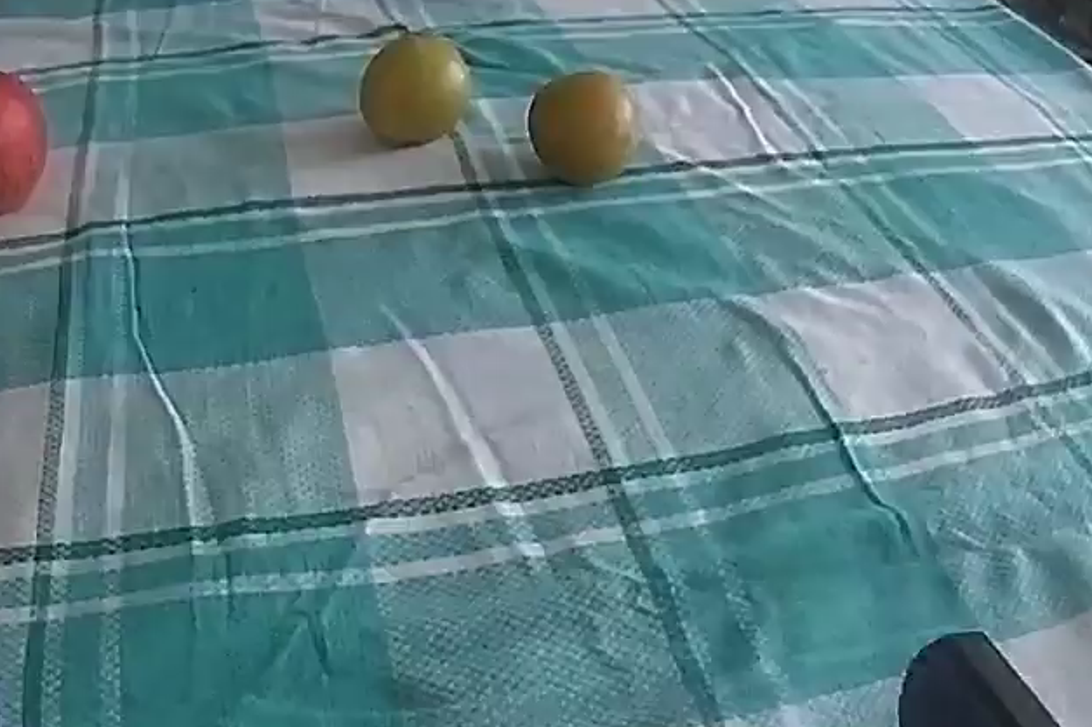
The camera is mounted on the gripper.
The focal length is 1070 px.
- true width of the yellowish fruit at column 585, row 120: 46 mm.
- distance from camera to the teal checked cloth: 308 mm.
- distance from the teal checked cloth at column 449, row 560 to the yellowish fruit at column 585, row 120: 218 mm.
